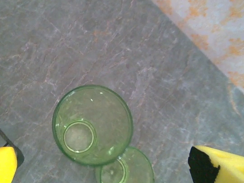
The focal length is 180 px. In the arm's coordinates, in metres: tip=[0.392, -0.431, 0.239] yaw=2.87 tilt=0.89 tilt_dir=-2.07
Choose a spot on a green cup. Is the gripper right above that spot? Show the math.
Green cup: at (92, 124)
Going straight down, the gripper lands at: (79, 160)
Offset right in the picture ≈ 0.038 m
Offset up in the picture ≈ 0.064 m
Picture right, in the arm's axes = (cos(yaw), sin(yaw)) = (cos(2.87), sin(2.87)) = (-0.963, 0.268)
Picture up, in the arm's axes = (-sin(yaw), cos(yaw)) = (-0.268, -0.963)
Move = offset right × picture right + offset up × picture up = 0.038 × (-0.963, 0.268) + 0.064 × (-0.268, -0.963) = (-0.054, -0.051) m
Target = tip + move = (0.392, -0.431) + (-0.054, -0.051) = (0.338, -0.482) m
Length of the move = √((-0.054)² + (-0.051)²) = 0.074 m
Lined up (within 0.02 m)? 0.074 ≥ 0.02, so no
